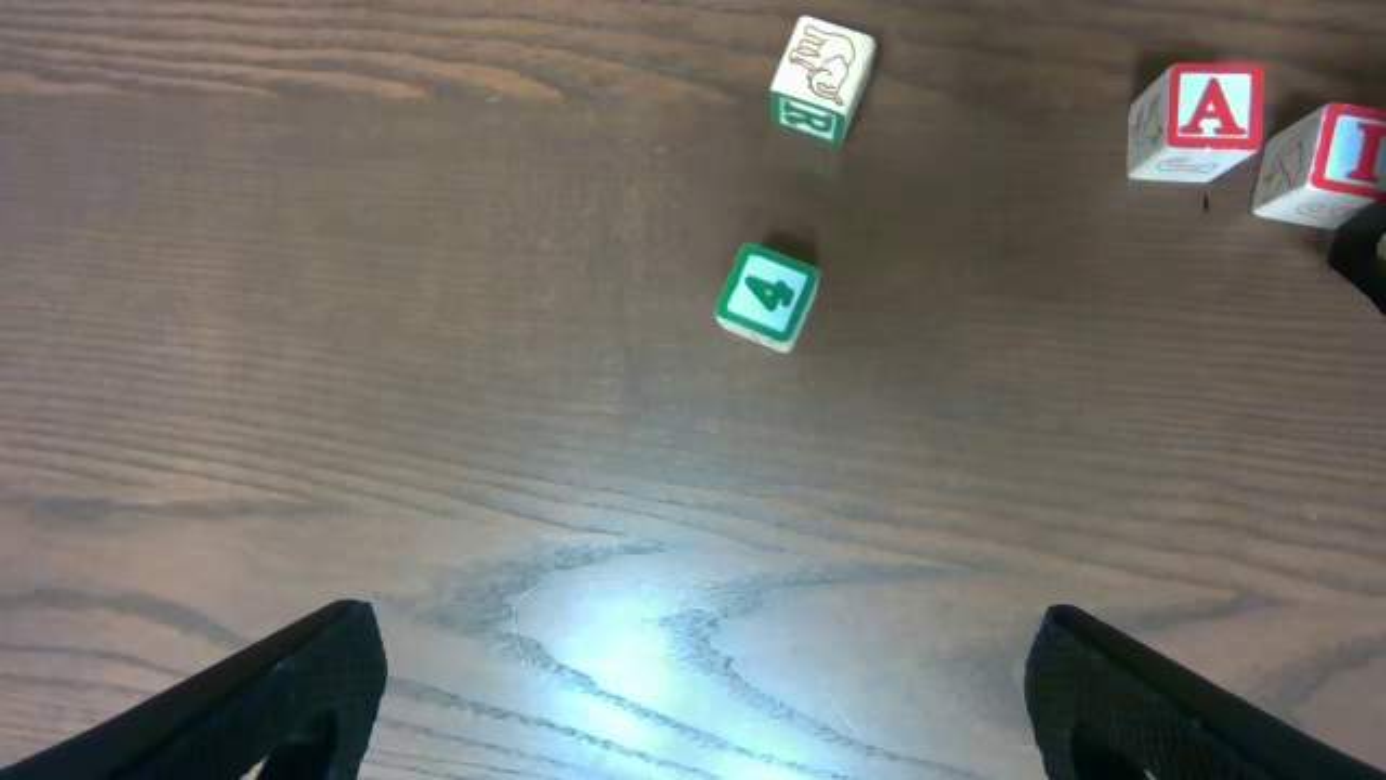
Operator: How wide is the green-marked cube located at column 772, row 282 from the gripper's point of view? Report lengths in cm.
Robot: Approx. 3.0 cm
